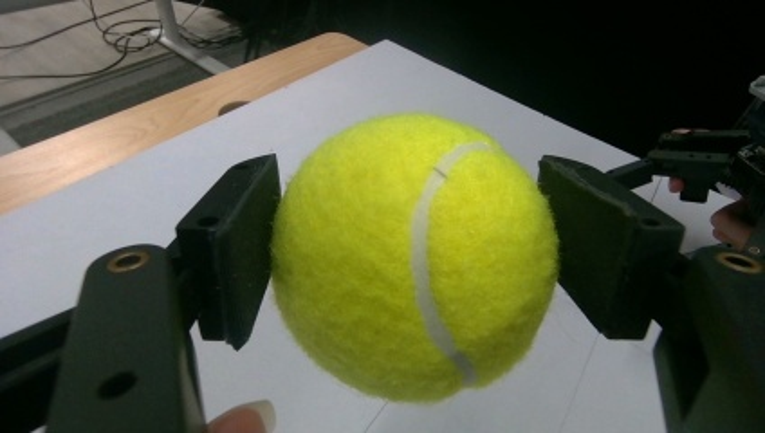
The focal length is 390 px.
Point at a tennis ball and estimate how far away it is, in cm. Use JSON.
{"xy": [415, 244], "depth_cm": 6.0}
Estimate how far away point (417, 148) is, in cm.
6.6
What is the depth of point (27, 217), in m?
0.29
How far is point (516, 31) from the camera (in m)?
1.06
